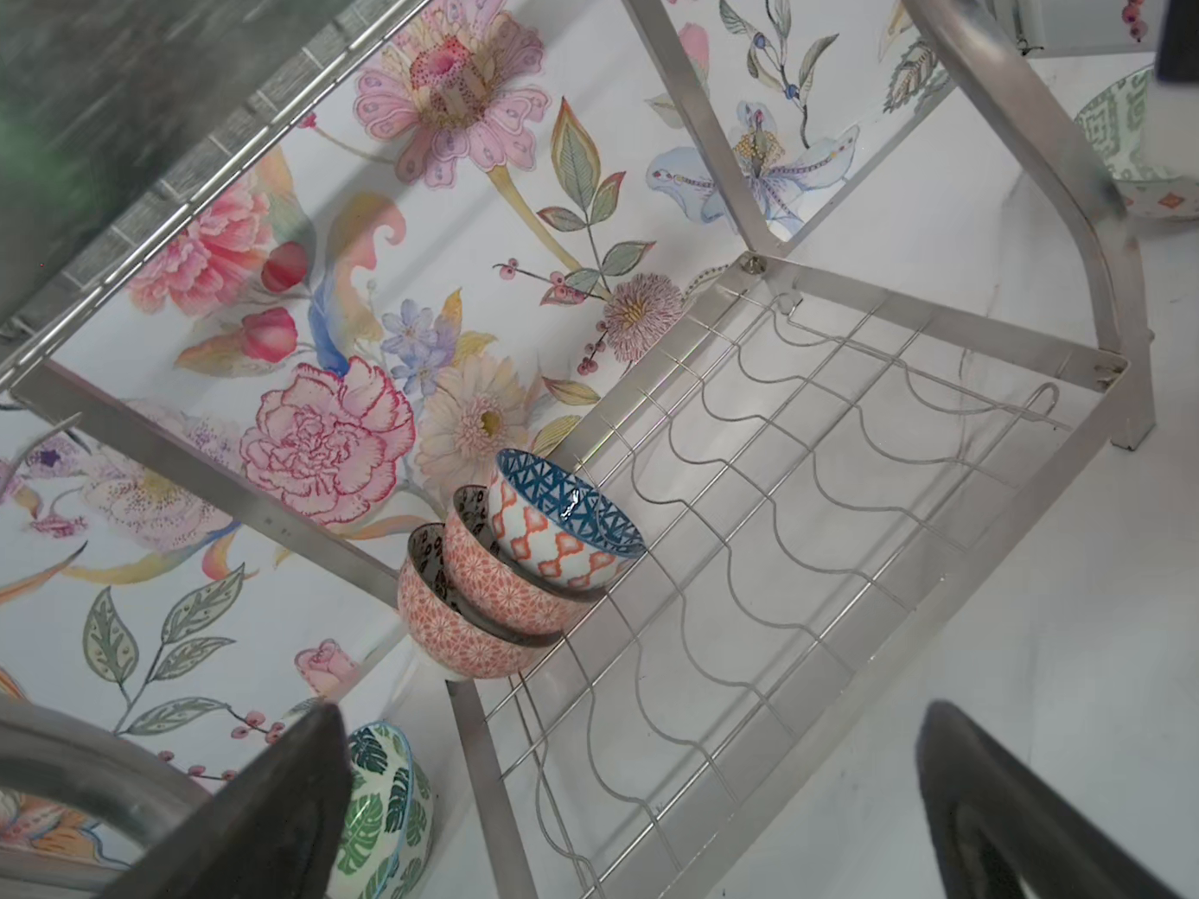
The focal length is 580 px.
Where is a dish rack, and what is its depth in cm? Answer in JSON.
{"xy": [829, 481], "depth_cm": 38.2}
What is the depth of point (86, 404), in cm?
30.3
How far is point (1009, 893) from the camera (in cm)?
8.0
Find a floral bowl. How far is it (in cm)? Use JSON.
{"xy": [466, 643], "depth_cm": 33.2}
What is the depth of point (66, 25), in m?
0.094
